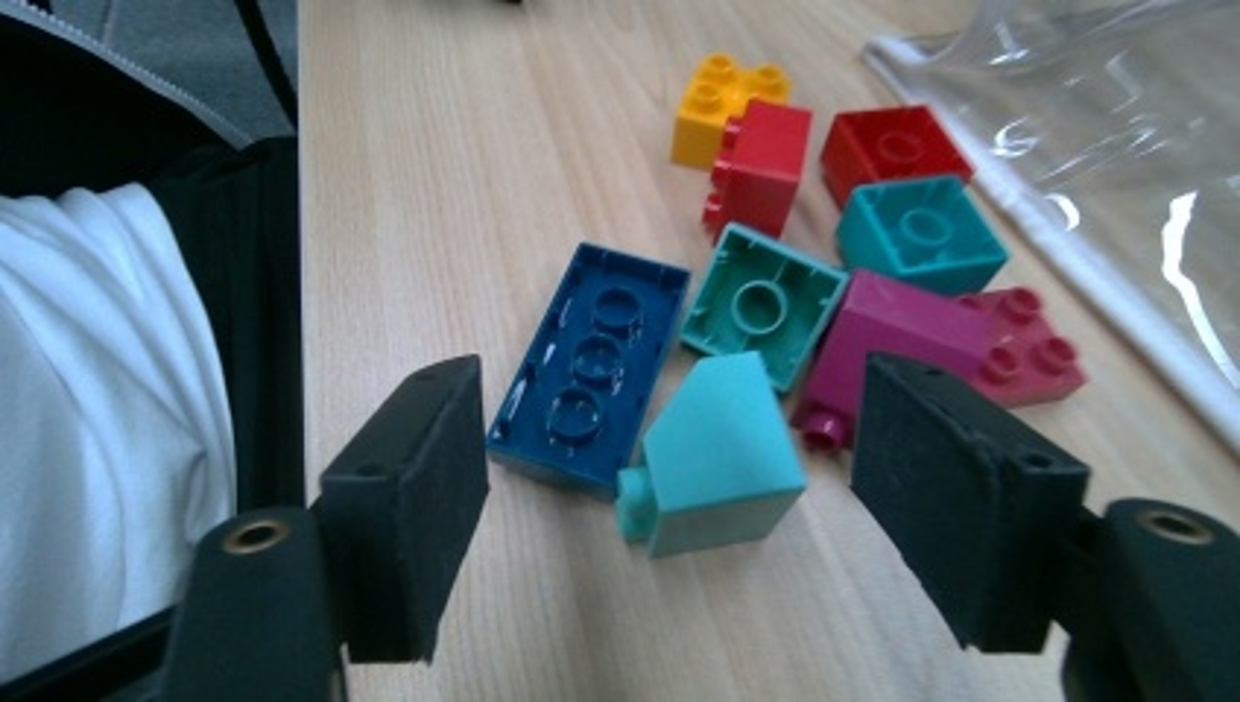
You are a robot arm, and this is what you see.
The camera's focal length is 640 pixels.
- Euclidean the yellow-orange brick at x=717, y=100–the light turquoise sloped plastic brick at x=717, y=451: 0.121 m
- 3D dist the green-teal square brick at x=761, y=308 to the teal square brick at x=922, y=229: 0.053 m
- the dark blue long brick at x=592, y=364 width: 0.032 m
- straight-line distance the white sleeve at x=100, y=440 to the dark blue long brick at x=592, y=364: 0.137 m
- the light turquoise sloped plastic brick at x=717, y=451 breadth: 0.033 m
